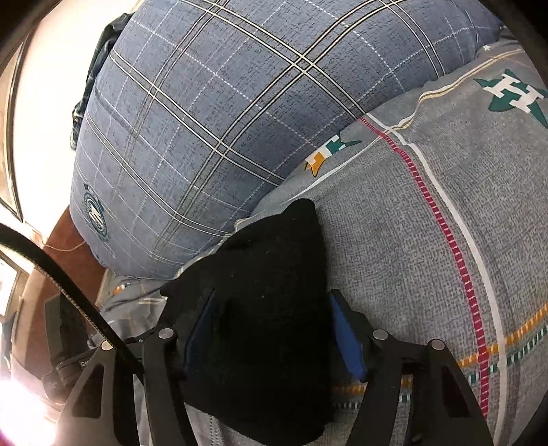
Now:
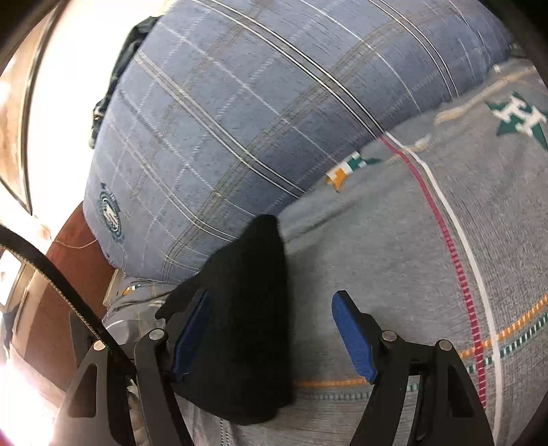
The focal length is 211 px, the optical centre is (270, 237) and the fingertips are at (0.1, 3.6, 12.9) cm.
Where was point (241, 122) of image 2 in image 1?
[214, 111]
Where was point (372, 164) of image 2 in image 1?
[352, 147]
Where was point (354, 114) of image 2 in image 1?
[331, 95]
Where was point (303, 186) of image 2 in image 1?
[282, 173]
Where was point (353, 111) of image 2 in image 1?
[330, 92]
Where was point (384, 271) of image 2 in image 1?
[374, 264]
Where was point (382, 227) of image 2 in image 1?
[369, 214]
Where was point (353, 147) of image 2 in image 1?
[332, 130]
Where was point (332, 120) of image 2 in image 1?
[308, 103]
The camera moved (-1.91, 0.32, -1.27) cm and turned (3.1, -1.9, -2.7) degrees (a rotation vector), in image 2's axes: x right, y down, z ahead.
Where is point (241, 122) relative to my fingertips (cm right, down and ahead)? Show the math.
In image 1: (214, 111)
Lens distortion: too large to triangulate
Estimated depth ≈ 26.1 cm
Right of the camera ≈ -4.0 cm
Down from the camera ≈ -15.9 cm
From the fingertips = (right, down, depth) - fingertips = (-4.0, -15.9, 26.1) - (0.1, 3.6, 12.9) = (-4.1, -19.5, 13.2) cm
Between the fingers? no
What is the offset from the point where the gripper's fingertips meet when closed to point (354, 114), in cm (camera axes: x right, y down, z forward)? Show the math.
In image 1: (331, 95)
Lens distortion: too large to triangulate
Estimated depth ≈ 22.3 cm
Right of the camera ≈ 10.8 cm
Down from the camera ≈ -15.8 cm
From the fingertips = (right, down, depth) - fingertips = (10.8, -15.8, 22.3) - (0.1, 3.6, 12.9) = (10.7, -19.4, 9.4) cm
Between the fingers? no
